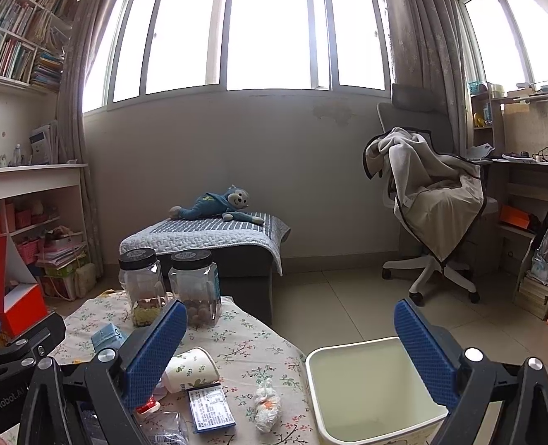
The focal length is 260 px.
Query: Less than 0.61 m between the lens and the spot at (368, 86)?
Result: no
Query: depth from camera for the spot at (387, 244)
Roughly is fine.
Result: It's roughly 1.5 m from the lens.
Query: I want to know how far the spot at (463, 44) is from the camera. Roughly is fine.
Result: The spot at (463, 44) sits about 1.2 m away.
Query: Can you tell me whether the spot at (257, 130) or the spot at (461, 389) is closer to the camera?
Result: Closer: the spot at (461, 389)
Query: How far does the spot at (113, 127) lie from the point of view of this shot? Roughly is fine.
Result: The camera is 1.3 m from the spot at (113, 127).
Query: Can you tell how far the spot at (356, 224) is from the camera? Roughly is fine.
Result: 1.5 m from the camera.
